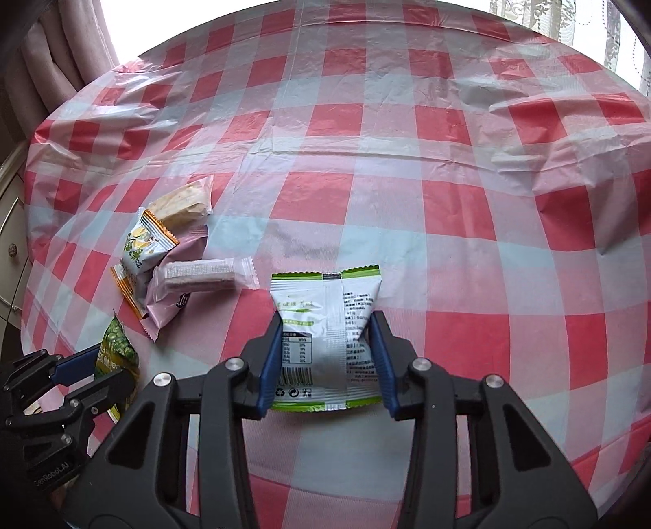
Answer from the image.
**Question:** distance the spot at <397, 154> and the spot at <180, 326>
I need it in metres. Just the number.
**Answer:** 0.217

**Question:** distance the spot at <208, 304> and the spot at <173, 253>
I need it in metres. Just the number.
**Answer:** 0.041

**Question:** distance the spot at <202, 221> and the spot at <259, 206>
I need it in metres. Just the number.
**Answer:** 0.051

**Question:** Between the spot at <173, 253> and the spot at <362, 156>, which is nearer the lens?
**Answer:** spot at <173, 253>

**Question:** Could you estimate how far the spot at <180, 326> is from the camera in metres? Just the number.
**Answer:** 0.139

